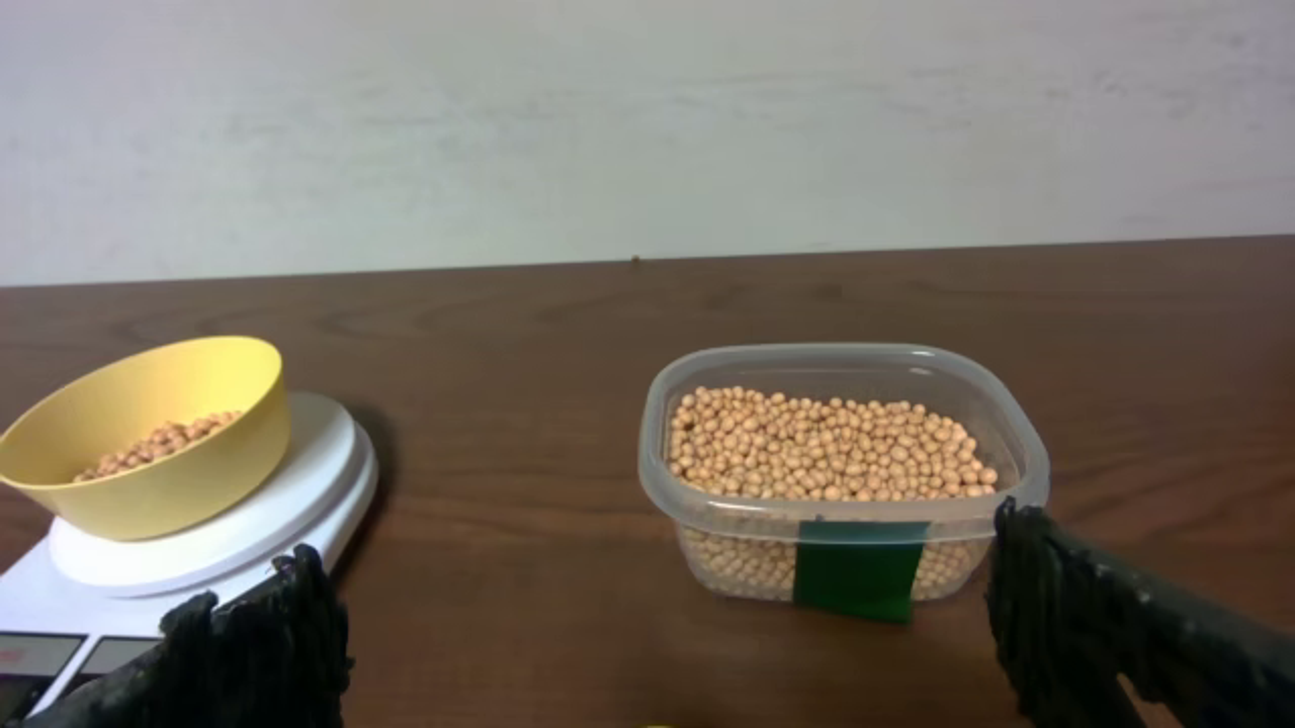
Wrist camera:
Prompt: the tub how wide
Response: 15.1 cm

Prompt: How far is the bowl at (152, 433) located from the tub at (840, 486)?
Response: 35.2 cm

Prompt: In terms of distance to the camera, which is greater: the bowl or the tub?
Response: the bowl

